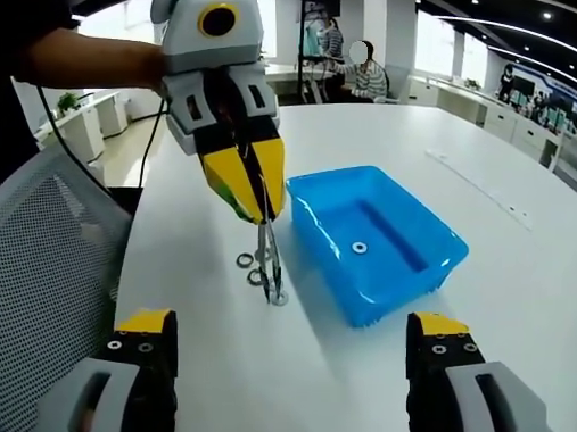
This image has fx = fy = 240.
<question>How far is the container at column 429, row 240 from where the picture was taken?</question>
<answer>8 inches.</answer>
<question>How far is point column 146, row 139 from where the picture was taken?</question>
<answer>109 inches.</answer>
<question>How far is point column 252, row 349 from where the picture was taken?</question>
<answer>7 inches.</answer>
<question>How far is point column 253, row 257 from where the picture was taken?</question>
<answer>10 inches.</answer>
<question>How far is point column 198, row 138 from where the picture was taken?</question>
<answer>5 inches.</answer>
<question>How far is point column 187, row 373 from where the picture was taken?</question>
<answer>6 inches.</answer>
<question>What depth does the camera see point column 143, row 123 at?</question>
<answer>140 inches.</answer>
